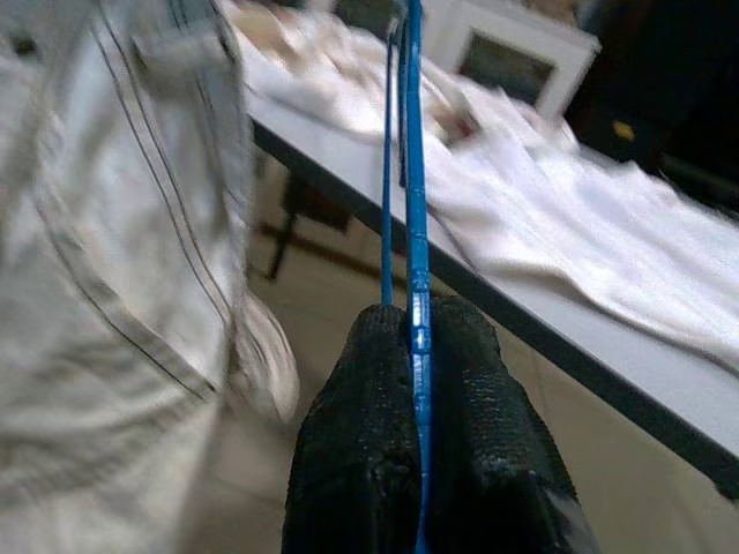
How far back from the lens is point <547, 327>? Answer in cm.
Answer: The depth is 27.0 centimetres.
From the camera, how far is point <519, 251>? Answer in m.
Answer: Its depth is about 0.281 metres.
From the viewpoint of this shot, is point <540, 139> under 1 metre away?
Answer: Yep
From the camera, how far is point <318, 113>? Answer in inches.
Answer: Roughly 15.7 inches from the viewpoint.
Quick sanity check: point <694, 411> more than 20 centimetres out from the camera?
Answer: Yep
